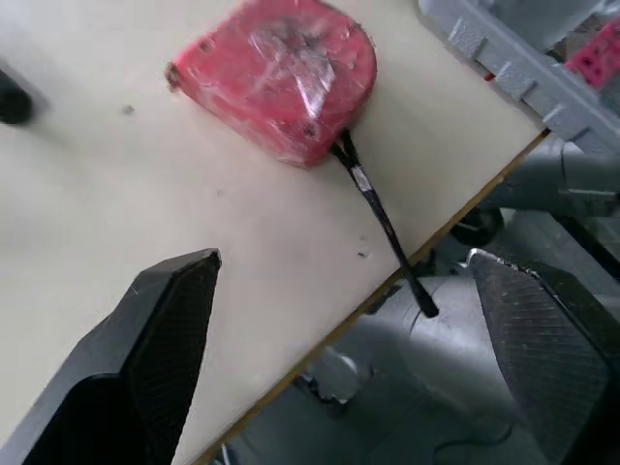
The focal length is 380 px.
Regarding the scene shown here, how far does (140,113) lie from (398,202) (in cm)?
9.3

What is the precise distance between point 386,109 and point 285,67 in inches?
1.58

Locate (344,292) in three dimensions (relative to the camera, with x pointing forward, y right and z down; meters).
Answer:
(0.120, 0.010, 0.019)

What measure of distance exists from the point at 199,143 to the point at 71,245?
50 millimetres

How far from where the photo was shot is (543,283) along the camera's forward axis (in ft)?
0.237

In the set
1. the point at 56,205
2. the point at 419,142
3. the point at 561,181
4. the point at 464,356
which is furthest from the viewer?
the point at 561,181

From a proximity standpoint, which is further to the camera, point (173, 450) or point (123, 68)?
point (123, 68)

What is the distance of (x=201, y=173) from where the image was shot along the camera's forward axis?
12.5cm

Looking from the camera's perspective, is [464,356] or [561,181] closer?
[464,356]

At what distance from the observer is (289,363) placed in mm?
112

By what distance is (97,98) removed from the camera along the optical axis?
12.8cm

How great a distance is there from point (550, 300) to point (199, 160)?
0.106 m

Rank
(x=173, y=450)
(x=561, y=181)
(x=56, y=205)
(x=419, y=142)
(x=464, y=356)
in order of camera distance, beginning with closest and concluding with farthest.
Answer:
(x=173, y=450) < (x=56, y=205) < (x=419, y=142) < (x=464, y=356) < (x=561, y=181)

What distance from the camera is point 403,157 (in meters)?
0.136

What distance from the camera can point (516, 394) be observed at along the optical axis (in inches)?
3.08

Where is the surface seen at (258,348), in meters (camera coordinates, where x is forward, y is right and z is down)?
(0.110, -0.015, 0.033)

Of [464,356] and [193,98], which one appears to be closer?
[193,98]

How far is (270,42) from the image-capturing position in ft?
0.426

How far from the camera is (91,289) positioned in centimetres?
10.8

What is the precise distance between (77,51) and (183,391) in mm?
125

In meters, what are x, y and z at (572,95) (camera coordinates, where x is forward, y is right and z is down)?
(0.131, 0.091, -0.048)

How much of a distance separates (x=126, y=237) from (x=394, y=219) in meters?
0.085

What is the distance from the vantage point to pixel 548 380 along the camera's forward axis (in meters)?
0.068
